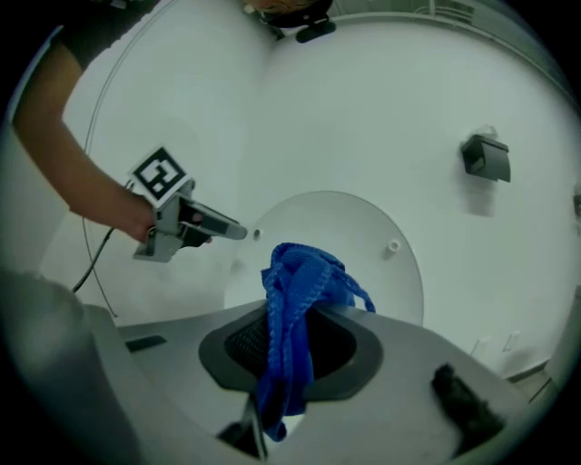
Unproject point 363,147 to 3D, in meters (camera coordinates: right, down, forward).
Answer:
(0.262, -0.306, 0.428)

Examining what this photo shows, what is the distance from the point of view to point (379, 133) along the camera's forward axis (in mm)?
394

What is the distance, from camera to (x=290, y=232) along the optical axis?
0.860 ft

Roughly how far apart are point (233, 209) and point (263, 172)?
274mm

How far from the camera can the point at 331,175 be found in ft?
1.60

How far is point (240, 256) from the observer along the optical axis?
12.18 inches

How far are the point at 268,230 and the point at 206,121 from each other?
676 millimetres

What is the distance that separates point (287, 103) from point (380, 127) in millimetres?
507

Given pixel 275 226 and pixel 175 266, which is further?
pixel 175 266

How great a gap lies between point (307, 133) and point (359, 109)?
24.8 centimetres

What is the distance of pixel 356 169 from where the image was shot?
444 millimetres

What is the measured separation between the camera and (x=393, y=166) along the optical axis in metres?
0.38

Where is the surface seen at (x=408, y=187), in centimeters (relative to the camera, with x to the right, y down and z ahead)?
(38.2, -14.1, 36.0)

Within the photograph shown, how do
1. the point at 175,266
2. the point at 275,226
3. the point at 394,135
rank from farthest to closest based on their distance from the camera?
the point at 175,266
the point at 394,135
the point at 275,226

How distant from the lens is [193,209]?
7.38 inches

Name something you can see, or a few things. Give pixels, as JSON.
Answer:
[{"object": "lid", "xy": [355, 245]}, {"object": "dark box", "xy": [487, 155]}, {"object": "cloth", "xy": [294, 296]}]

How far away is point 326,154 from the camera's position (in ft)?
1.63

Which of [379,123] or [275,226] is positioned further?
[379,123]
